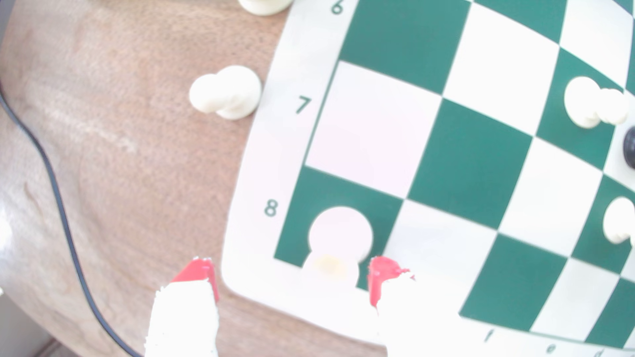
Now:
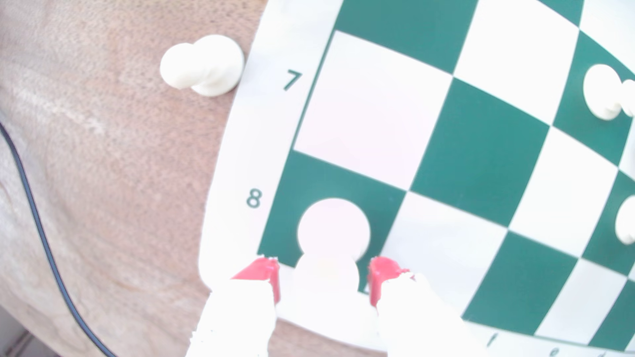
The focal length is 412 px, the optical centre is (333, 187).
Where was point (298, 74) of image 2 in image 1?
[308, 100]
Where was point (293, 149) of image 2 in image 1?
[304, 164]
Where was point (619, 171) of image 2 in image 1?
[604, 174]
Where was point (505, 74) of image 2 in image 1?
[489, 93]
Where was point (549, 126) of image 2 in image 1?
[532, 137]
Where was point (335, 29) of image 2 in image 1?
[339, 59]
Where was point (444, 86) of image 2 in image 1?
[435, 106]
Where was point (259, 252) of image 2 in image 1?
[275, 256]
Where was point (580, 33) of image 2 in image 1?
[561, 49]
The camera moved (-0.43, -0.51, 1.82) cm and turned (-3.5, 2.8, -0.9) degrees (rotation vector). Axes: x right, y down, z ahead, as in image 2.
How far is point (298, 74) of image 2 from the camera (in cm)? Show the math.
Match in image 1: (308, 100)
Lens distortion: small
Without the rotation = (308, 100) rotated by (3.5, -2.8, 0.9) degrees = (289, 72)
Parallax in x = 289 - 298 = -9 px, too small to triangulate
Depth: about 11.1 cm
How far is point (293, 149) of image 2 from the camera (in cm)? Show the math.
Match in image 1: (304, 164)
Lens distortion: small
Without the rotation = (304, 164) rotated by (3.5, -2.8, 0.9) degrees = (284, 138)
Parallax in y = 138 - 149 = -11 px
Pixels from centre = 138 - 187 = -49 px
Depth = (focal length * move down - pixels from centre * move ahead) / parallax = (412 * (-0.51) - (-49) * 1.82) / (-11) = (-210.12 - (-89.18)) / (-11) = -120.94 / (-11) = 11.0 cm
